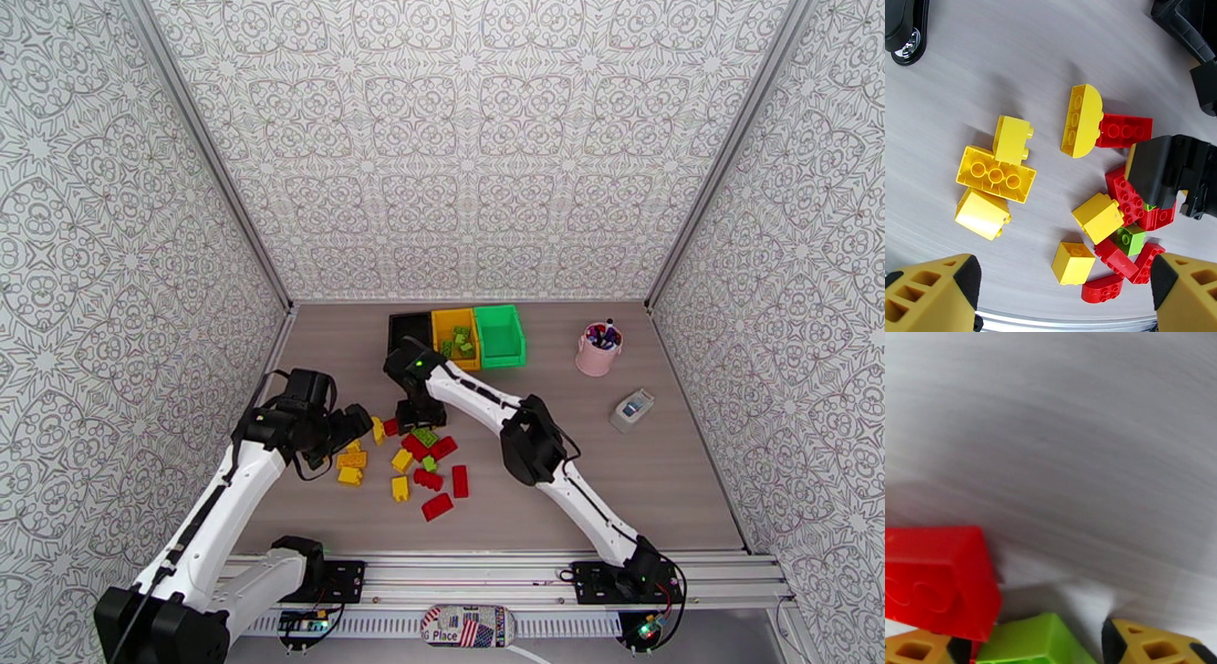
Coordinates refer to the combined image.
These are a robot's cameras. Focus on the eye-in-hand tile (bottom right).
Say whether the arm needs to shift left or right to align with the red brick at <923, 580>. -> I'd say left.
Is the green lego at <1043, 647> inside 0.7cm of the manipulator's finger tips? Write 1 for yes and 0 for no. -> 0
